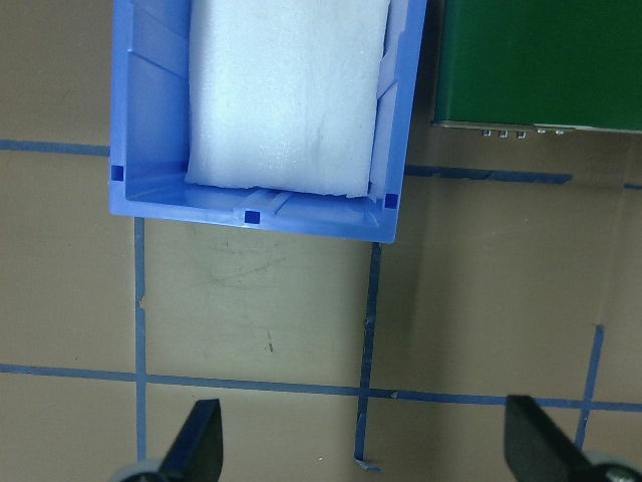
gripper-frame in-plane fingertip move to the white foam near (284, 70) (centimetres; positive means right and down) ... (-4.9, -17.8)
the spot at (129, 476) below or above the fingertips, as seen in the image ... below
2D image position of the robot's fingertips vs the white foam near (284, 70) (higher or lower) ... lower
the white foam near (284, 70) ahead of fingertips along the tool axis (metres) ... 0.264
